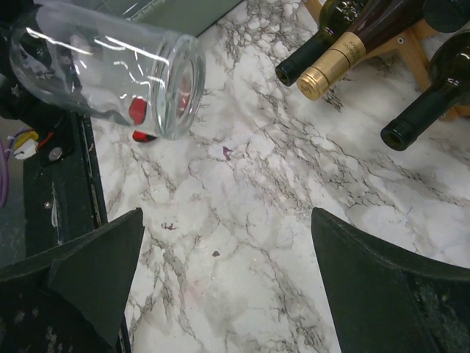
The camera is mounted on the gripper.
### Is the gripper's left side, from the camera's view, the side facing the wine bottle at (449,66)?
no

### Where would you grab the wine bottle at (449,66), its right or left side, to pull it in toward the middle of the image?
left

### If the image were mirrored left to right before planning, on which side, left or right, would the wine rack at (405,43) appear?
left

